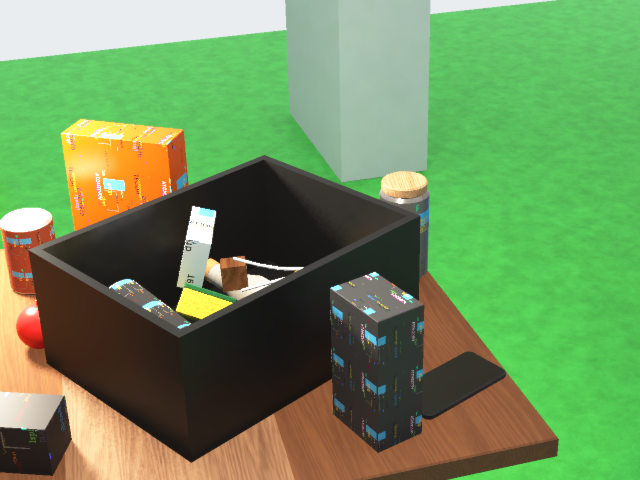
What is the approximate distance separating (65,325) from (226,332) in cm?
25.3

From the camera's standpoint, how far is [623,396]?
2979mm

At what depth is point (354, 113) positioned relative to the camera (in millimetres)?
4104

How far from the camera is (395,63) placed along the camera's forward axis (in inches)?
159.92

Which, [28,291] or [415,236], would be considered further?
[28,291]

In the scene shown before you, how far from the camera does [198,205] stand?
1576mm

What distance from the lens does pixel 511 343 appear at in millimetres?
3220

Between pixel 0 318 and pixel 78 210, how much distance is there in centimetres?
21.4

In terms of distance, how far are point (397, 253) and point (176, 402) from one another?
1.182ft

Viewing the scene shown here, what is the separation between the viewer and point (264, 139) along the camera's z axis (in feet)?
15.147

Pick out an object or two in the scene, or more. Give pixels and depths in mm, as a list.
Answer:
- cube (233,274): 1478 mm
- sponge (201,302): 1353 mm

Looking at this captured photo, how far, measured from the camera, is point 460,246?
3.749m

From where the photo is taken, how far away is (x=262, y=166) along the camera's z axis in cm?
164.3

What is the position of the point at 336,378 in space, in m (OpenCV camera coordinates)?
(0.020, 0.164, 1.339)

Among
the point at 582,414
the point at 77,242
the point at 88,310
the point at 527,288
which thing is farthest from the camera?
the point at 527,288

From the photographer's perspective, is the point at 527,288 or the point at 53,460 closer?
the point at 53,460

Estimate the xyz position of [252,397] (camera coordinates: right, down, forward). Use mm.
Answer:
(-80, 187, 1338)

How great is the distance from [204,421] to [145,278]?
12.57 inches
